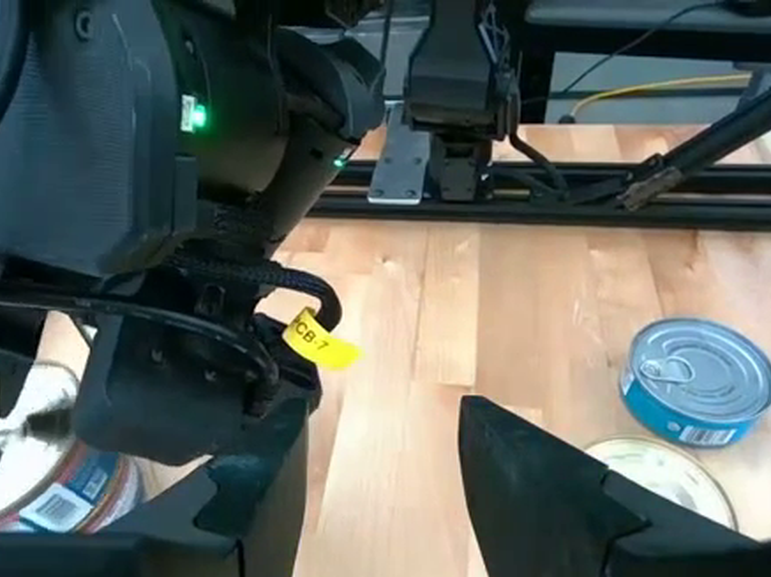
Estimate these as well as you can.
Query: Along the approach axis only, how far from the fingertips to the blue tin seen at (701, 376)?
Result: 0.236 metres.
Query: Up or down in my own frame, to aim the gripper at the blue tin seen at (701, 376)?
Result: Down.
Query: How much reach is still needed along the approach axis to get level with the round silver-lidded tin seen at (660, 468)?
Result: 0.172 metres.
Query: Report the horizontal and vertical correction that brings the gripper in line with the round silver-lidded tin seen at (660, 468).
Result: Right 0.170 metres, down 0.128 metres.
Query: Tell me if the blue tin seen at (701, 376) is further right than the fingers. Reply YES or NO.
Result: YES.
